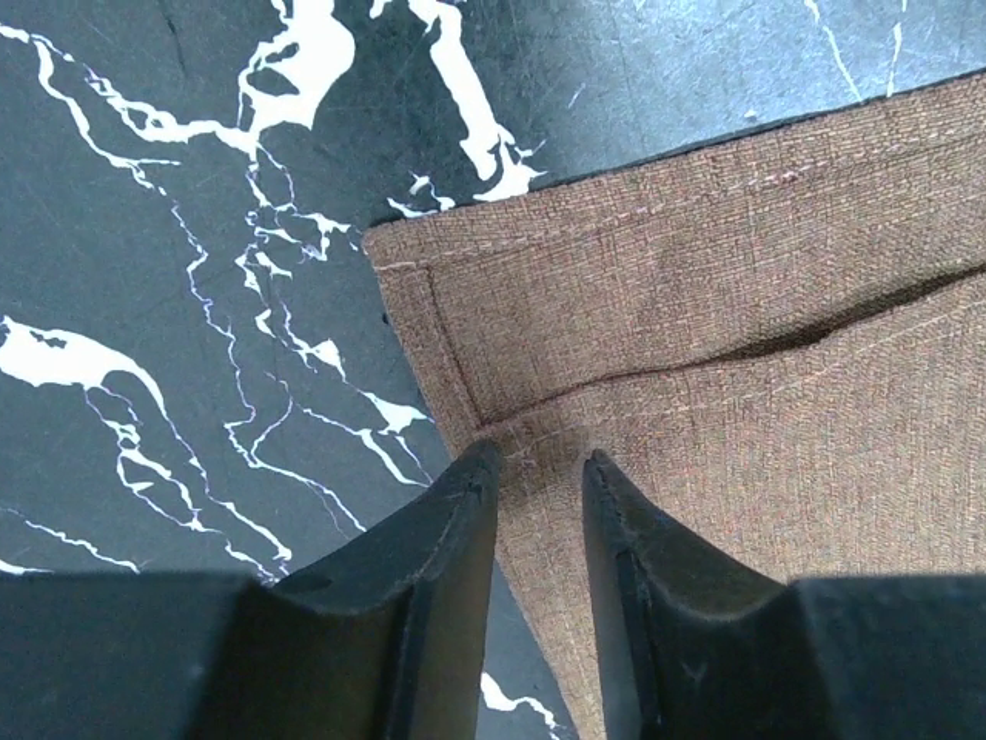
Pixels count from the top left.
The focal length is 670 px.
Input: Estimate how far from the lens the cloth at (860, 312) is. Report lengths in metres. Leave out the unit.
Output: 0.14
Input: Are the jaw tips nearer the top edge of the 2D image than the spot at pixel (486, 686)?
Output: yes
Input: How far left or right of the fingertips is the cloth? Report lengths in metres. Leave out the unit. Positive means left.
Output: -0.07
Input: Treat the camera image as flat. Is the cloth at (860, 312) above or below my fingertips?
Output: above
